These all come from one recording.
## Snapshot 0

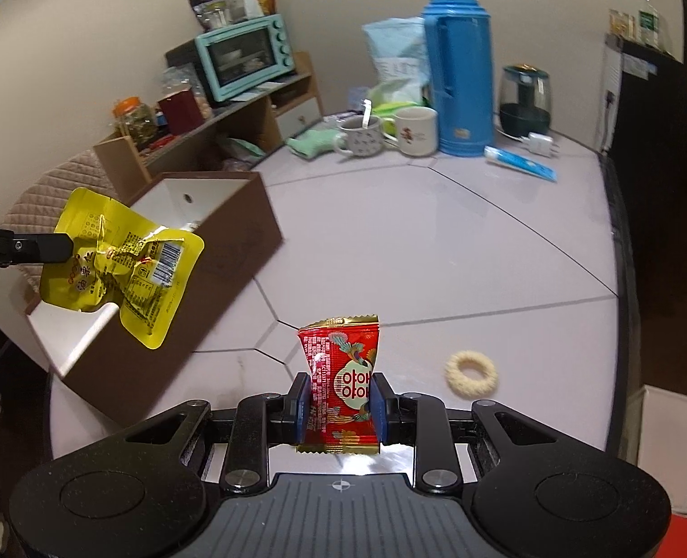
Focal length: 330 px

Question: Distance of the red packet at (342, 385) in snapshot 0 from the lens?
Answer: About 13.7 cm

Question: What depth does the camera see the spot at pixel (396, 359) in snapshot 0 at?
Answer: About 32.9 cm

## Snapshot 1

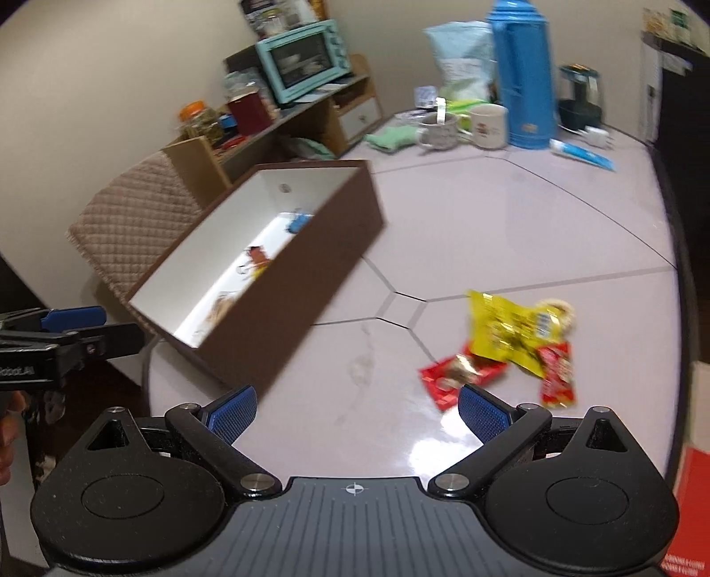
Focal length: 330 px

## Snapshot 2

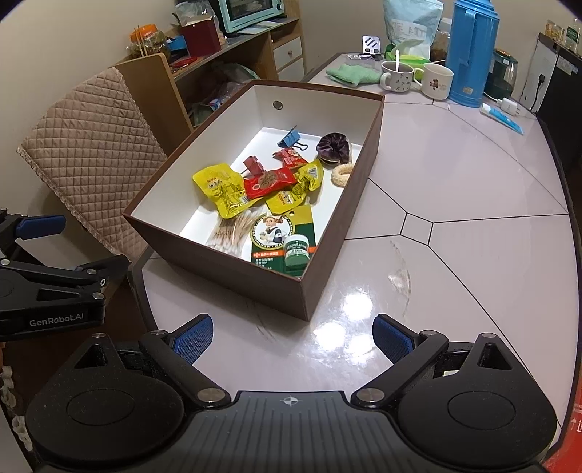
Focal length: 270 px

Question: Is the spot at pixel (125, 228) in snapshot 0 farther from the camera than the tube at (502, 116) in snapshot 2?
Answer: No

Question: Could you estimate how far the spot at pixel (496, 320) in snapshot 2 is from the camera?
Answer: About 28.4 cm

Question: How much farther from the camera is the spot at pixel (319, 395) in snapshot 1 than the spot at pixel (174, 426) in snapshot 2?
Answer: 31.8 cm

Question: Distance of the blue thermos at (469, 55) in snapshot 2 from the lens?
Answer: About 41.8 cm

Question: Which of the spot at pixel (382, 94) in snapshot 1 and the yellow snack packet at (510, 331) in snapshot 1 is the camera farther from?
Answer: The spot at pixel (382, 94) in snapshot 1

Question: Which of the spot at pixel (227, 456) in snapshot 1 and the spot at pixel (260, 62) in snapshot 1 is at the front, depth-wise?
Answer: The spot at pixel (227, 456) in snapshot 1

